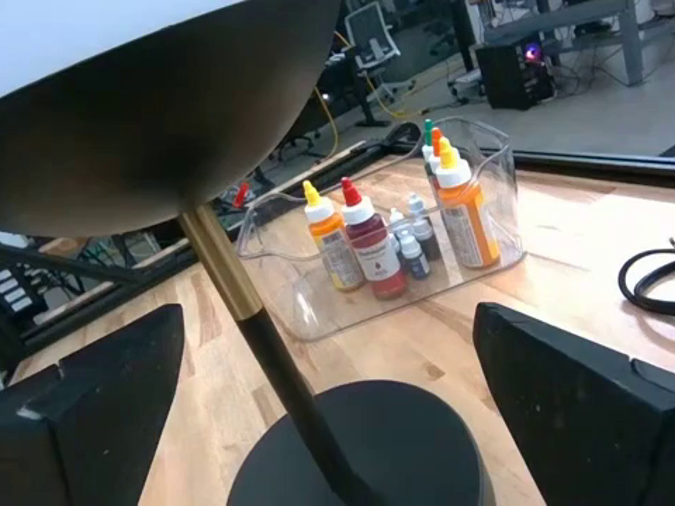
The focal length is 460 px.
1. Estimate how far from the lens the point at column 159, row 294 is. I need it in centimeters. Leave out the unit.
69.9
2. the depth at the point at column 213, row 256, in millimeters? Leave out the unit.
190
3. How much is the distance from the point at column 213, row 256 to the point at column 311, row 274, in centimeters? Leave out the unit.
26.4
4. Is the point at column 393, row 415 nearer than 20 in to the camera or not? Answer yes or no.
Yes
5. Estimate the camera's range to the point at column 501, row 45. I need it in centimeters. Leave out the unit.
331.6
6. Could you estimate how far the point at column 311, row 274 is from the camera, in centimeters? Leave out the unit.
45.2
